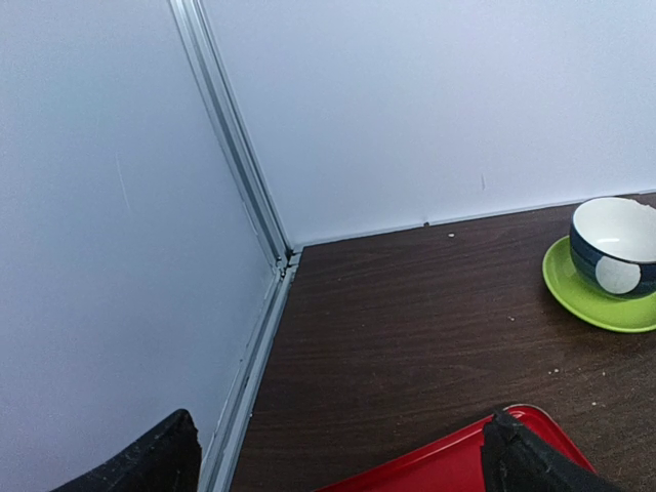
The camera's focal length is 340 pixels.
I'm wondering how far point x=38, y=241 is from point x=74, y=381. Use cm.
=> approximately 9.0 centimetres
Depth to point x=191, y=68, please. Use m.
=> approximately 0.363 metres
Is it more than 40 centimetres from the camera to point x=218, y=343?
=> no
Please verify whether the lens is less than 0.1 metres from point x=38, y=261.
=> no
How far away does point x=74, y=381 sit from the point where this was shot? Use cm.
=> approximately 16.2 centimetres
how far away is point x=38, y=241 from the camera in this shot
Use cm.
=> approximately 15.8 centimetres
